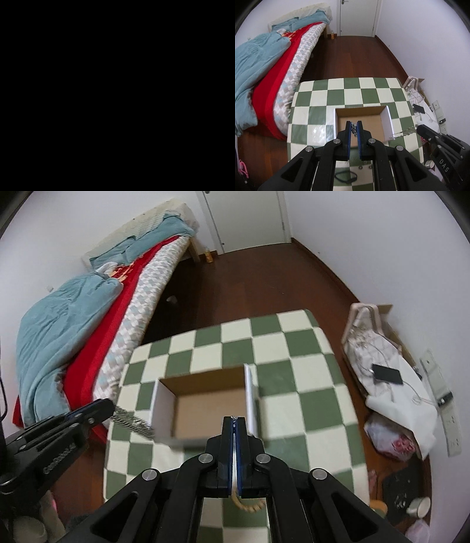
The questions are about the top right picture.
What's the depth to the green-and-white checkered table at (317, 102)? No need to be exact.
0.35 metres

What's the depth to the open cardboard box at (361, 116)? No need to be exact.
0.33 metres

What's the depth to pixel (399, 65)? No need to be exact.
1.15 metres

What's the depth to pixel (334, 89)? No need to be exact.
0.38 metres

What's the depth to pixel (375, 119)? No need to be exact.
0.32 metres

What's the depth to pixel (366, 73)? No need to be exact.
1.06 metres

